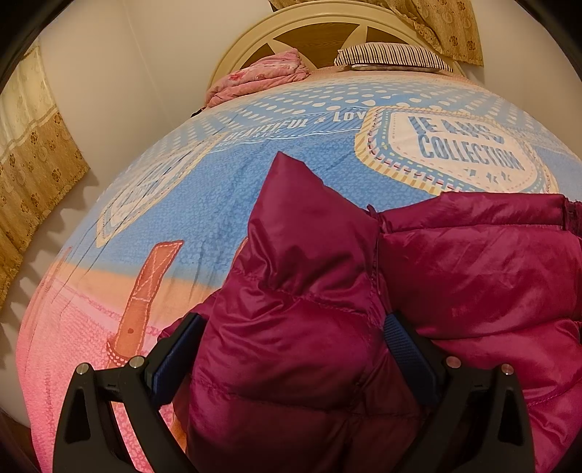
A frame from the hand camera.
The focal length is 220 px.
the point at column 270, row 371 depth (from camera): 2.7 inches
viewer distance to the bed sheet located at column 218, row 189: 10.1 inches
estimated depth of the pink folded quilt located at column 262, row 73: 34.5 inches
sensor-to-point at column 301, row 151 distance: 10.4 inches
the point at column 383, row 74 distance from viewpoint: 27.1 inches
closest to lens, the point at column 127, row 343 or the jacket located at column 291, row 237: The jacket located at column 291, row 237
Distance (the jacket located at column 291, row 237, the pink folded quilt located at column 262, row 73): 47.7 inches
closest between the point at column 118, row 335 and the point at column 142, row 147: The point at column 118, row 335
